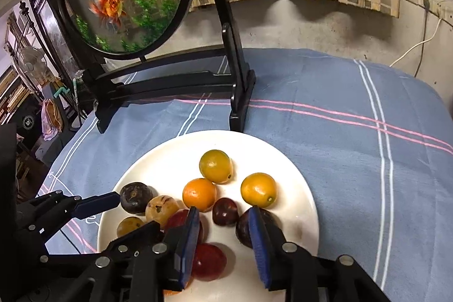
Operator: How wide does the tan round fruit at pixel x=215, y=164 measure? Give it in cm. Round it.
Robot: 4 cm.
Operator: In this image, which is closer: the tan round fruit at pixel x=215, y=164 or the black stand at pixel x=111, y=96?
1: the tan round fruit
2: the black stand
Robot: 1
Operator: Let me check the distance from the tan round fruit at pixel x=215, y=164 to the black stand at pixel x=111, y=96.
1: 37 cm
2: 68 cm
Robot: 1
